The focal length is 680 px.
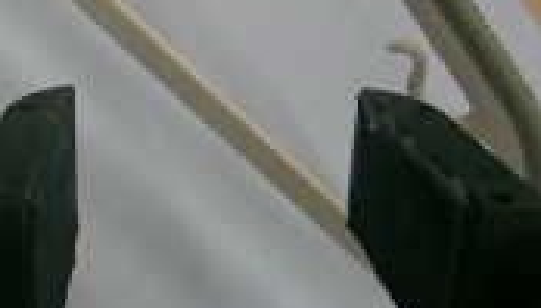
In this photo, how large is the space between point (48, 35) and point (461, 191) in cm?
16.8

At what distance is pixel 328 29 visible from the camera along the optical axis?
0.302 m

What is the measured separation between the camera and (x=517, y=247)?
0.255 feet

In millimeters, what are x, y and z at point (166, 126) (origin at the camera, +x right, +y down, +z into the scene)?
(-36, -10, 227)

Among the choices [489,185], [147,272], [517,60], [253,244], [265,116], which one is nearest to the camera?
[489,185]

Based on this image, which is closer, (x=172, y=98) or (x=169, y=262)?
(x=169, y=262)

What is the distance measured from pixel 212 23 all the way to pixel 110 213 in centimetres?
9.4

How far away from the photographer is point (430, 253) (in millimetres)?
85

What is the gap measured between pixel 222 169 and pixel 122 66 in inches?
1.94

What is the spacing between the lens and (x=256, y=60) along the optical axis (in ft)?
0.875

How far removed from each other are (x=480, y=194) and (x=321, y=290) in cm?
16.7

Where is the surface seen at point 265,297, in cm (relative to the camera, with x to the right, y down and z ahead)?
(-0.3, 4.6, 22.4)

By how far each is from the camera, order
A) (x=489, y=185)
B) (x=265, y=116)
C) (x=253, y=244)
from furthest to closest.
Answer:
(x=265, y=116) → (x=253, y=244) → (x=489, y=185)

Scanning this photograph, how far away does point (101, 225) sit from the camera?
19.8 centimetres

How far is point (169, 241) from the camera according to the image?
0.210 meters

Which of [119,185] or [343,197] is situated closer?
[119,185]

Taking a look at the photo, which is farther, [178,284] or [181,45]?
[181,45]

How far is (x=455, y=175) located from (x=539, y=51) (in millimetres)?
350

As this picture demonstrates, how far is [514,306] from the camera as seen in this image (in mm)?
80

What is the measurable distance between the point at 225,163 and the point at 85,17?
2.76 inches

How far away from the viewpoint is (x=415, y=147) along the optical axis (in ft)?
0.290

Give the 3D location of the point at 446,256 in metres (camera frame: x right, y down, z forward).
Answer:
(0.019, 0.011, 0.081)

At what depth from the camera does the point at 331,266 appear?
0.808 ft
